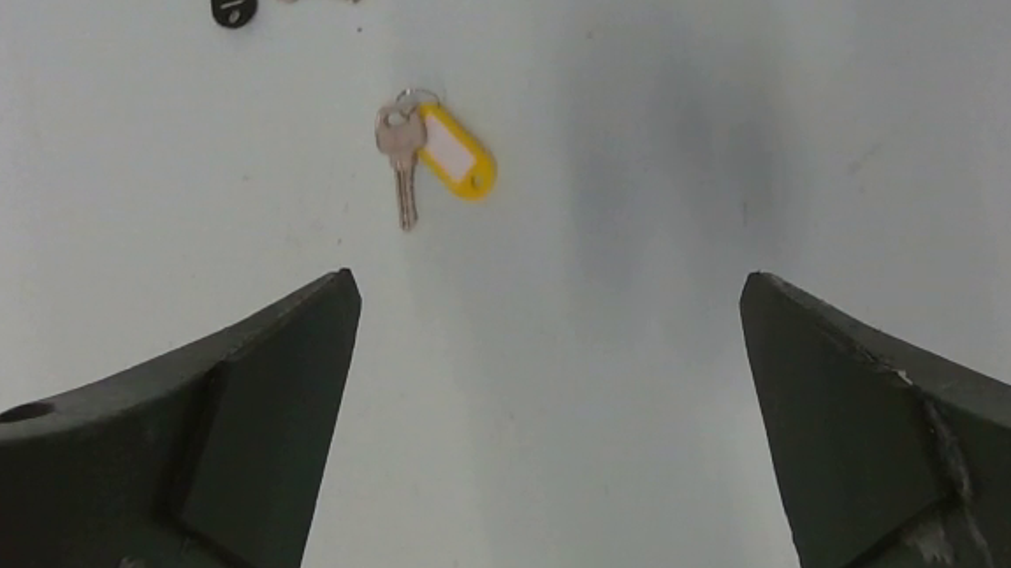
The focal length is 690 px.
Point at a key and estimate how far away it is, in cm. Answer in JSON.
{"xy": [400, 129], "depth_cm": 30.6}
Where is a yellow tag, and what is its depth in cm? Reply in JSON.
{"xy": [454, 153], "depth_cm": 29.7}
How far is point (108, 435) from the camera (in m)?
0.069
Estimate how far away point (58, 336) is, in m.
0.375
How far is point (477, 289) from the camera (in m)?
0.296
